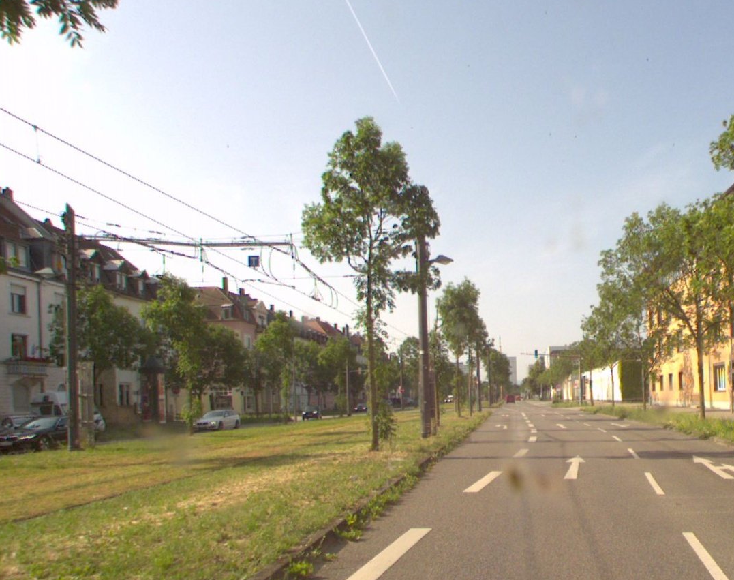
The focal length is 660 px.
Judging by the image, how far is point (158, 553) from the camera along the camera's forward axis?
6.60 m

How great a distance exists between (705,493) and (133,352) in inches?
1671

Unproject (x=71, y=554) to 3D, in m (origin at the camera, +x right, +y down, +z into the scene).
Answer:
(-2.70, 2.52, 6.85)

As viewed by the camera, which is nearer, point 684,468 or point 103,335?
point 684,468

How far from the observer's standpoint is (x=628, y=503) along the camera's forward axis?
8.67 metres

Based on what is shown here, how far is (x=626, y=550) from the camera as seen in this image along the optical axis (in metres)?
5.88

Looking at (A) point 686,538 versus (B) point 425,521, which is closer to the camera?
(A) point 686,538

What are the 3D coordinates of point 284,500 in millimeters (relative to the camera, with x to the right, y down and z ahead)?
(-1036, 2799, 9083)

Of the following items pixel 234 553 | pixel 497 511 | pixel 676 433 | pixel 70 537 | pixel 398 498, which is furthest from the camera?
pixel 676 433

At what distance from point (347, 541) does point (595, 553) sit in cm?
273

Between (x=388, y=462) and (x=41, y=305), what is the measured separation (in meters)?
48.9

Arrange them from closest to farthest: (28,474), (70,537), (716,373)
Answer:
(70,537) → (28,474) → (716,373)

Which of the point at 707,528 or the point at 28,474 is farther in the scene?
the point at 28,474

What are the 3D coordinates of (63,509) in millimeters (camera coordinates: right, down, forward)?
(-4362, 3322, 10952)

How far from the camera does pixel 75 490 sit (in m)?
13.7

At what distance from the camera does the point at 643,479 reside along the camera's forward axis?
36.4ft

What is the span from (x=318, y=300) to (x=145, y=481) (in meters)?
13.1

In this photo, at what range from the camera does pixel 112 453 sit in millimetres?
23250

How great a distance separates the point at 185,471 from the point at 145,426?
3512cm

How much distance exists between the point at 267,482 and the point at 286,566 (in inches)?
249

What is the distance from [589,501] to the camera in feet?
29.6

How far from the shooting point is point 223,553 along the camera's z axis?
6.23 metres

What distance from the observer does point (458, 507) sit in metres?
8.99
